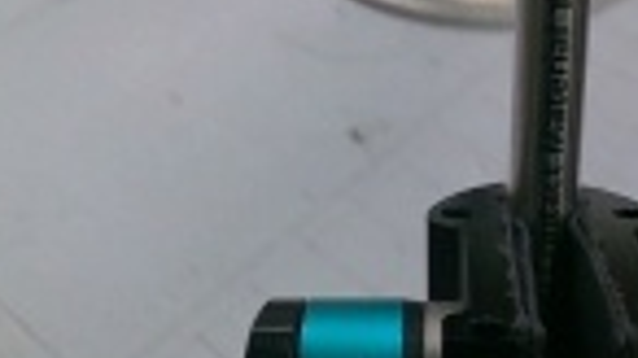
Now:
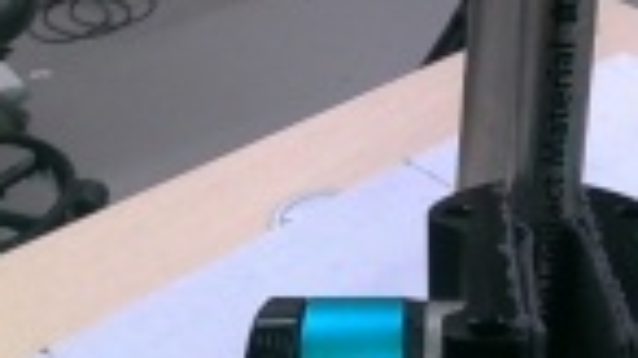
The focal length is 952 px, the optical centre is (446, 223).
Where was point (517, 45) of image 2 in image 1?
moved
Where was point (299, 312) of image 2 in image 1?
on the gripper
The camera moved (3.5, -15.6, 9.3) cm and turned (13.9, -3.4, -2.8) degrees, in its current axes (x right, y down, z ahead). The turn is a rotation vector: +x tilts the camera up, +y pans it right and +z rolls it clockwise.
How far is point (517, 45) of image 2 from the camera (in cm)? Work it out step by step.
Match in image 1: it moved, so can't triangulate
Depth ~ 9.8 cm
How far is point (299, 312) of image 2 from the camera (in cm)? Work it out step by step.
Match in image 1: it moves with the camera, so can't triangulate
Depth ~ 8.7 cm
